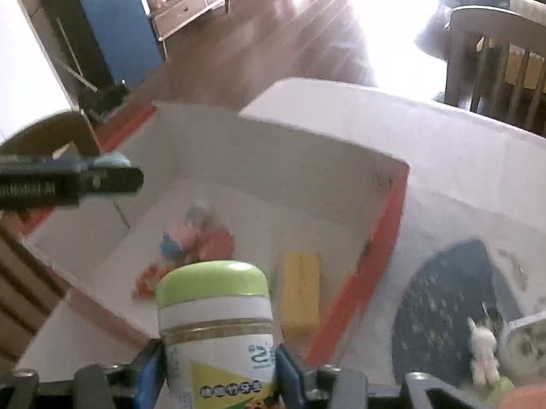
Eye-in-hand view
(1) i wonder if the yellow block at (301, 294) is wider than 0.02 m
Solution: Yes.
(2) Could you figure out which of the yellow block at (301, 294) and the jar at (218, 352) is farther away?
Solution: yellow block
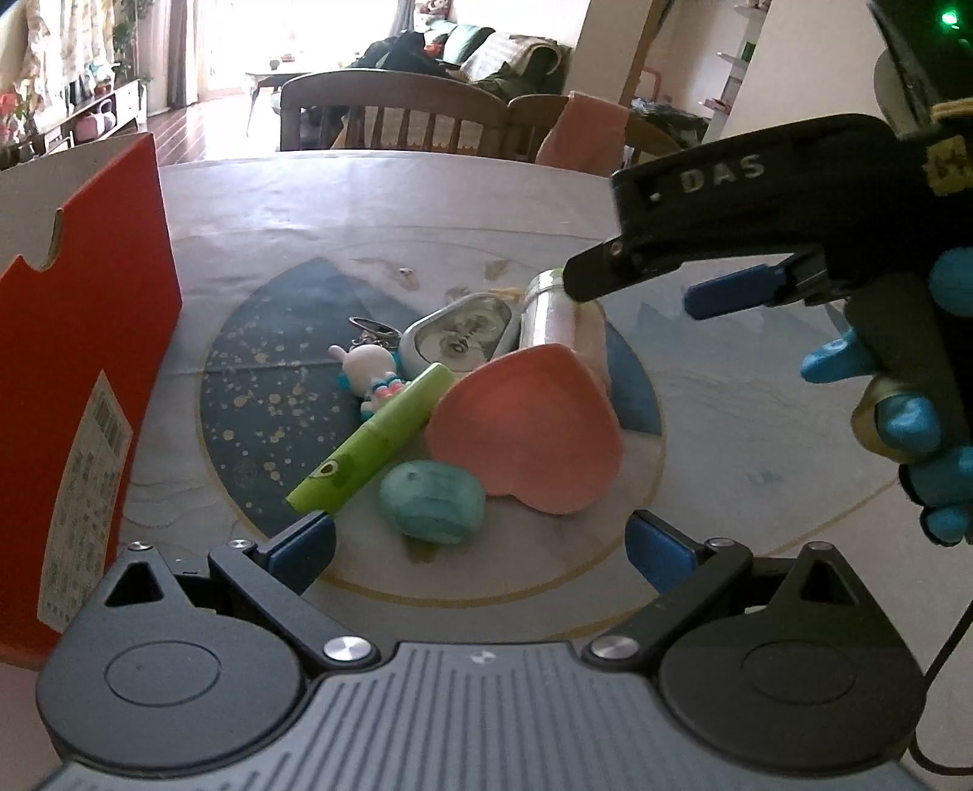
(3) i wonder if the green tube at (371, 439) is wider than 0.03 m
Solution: No.
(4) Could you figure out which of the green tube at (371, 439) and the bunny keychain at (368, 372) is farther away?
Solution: bunny keychain
